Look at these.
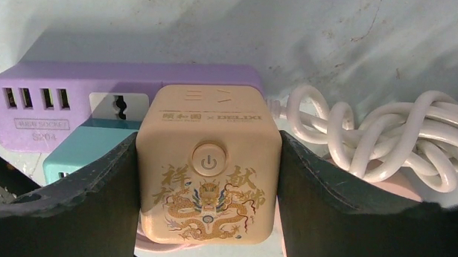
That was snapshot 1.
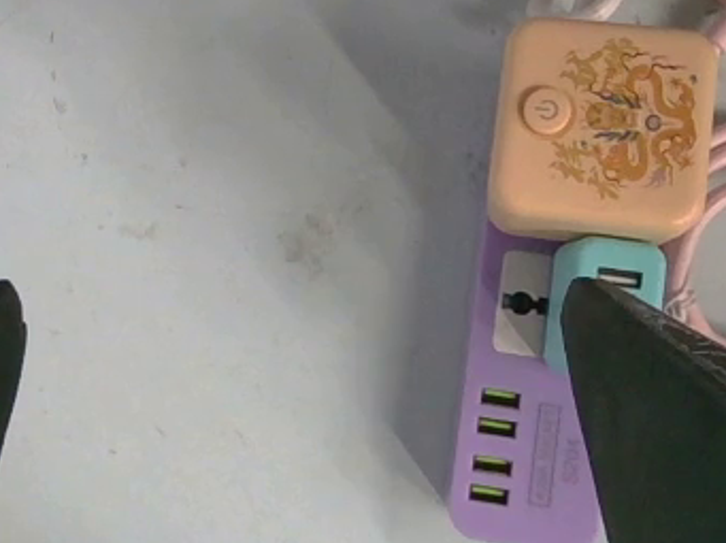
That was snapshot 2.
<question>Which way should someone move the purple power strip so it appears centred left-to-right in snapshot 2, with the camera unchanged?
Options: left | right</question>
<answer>left</answer>
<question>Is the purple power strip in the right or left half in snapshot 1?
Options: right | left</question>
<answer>left</answer>
